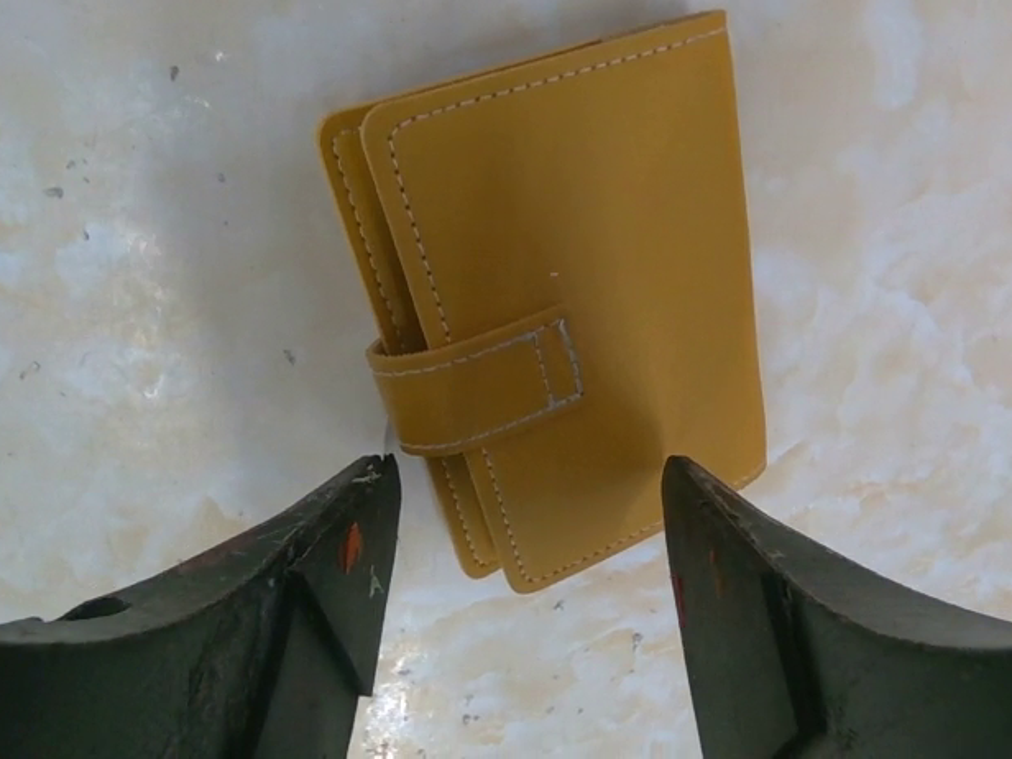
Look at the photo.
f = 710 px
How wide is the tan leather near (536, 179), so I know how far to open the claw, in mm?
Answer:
Best guess: 80 millimetres.
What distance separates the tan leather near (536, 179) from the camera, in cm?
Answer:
Somewhere near 12.2 centimetres.
